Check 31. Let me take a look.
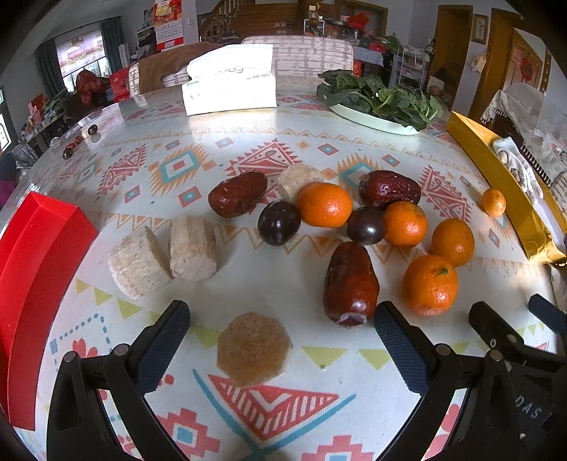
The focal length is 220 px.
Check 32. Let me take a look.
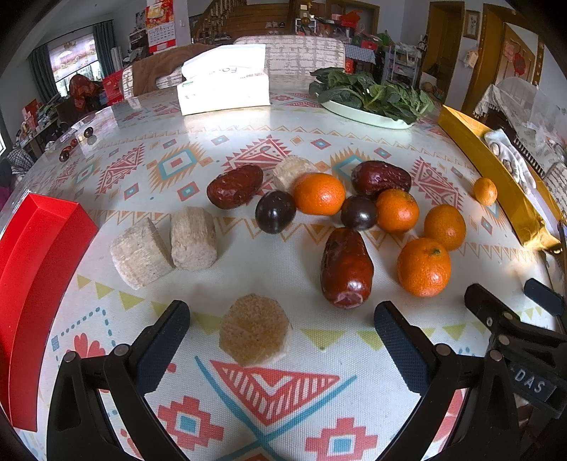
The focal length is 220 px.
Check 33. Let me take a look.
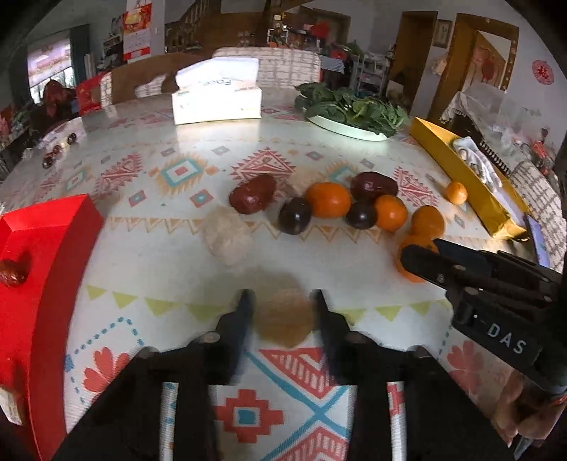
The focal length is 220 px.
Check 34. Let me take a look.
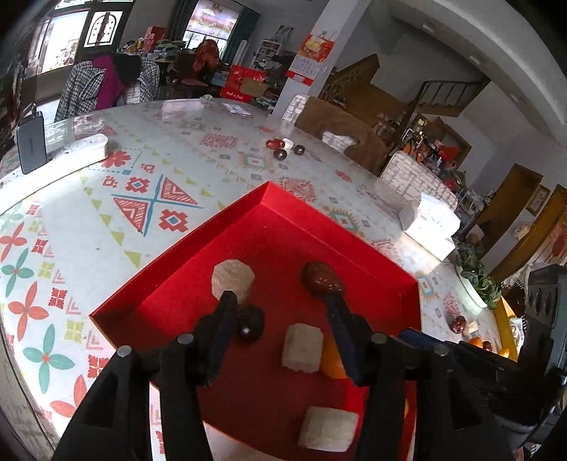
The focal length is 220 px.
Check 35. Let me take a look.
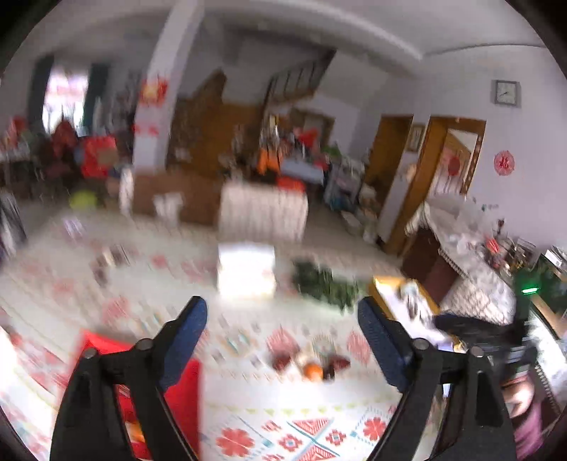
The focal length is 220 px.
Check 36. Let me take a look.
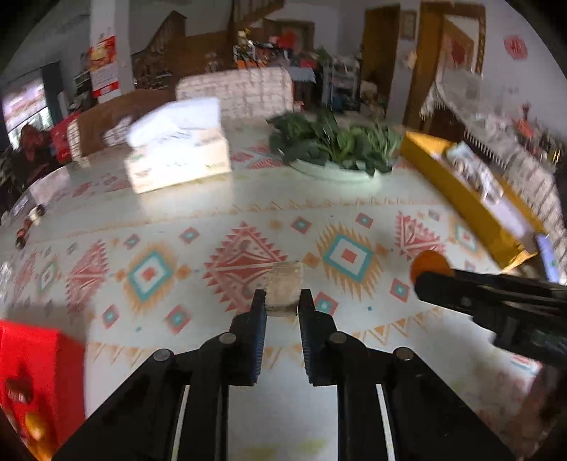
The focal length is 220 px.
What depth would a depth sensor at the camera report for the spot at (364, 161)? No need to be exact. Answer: 25 centimetres
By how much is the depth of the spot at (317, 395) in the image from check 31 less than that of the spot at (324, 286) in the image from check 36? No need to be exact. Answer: 8 centimetres
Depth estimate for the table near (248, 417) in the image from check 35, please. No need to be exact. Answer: 26 centimetres
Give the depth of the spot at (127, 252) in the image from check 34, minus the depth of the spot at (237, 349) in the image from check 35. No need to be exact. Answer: -22 centimetres
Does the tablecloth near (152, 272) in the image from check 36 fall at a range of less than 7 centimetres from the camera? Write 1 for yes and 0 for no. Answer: 0
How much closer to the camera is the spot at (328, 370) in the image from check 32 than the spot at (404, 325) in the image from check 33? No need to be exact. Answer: 3 centimetres
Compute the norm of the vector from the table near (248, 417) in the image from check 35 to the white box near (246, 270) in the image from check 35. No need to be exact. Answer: 33 centimetres
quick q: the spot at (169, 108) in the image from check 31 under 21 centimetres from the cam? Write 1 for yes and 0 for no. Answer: 0
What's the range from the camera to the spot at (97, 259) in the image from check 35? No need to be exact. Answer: 43 centimetres
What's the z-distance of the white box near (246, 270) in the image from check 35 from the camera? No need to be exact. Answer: 51 centimetres
